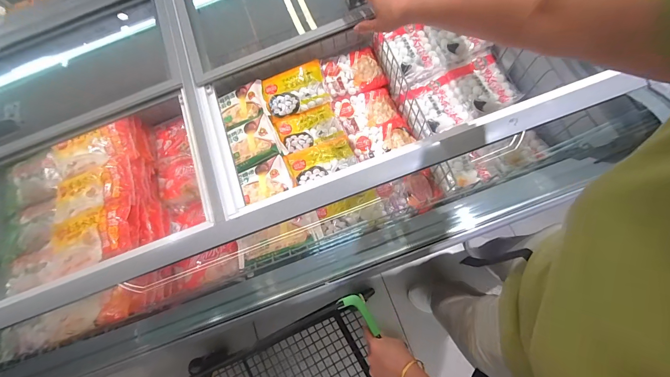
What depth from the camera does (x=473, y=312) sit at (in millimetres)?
632

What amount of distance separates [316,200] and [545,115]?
41.1 cm

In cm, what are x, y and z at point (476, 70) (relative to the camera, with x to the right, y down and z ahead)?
(46.6, -38.8, 93.8)

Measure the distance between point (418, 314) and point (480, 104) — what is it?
956mm

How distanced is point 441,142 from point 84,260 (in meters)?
0.944

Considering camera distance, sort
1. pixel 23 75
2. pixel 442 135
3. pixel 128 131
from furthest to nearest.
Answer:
pixel 128 131, pixel 23 75, pixel 442 135

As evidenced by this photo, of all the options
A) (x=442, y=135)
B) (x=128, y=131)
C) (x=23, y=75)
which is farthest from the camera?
(x=128, y=131)

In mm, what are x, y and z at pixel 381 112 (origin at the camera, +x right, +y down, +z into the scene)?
(165, -265, 1000)

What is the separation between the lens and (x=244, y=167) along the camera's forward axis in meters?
0.909

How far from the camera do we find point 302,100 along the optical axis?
0.990 metres

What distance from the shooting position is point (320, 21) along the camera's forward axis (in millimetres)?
904

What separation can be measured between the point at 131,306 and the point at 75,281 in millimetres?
284

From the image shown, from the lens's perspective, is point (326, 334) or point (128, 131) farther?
point (128, 131)

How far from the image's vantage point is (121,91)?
885 mm

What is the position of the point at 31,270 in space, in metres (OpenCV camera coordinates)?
(-0.910, 0.247, 0.854)

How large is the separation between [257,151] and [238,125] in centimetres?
14.5

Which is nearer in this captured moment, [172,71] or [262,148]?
[172,71]

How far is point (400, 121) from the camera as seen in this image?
3.101 feet

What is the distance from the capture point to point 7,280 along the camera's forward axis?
862mm

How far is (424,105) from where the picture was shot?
907 millimetres

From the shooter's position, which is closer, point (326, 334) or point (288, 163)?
point (326, 334)

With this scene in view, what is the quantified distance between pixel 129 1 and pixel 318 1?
49.2cm

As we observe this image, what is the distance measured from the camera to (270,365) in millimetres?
826
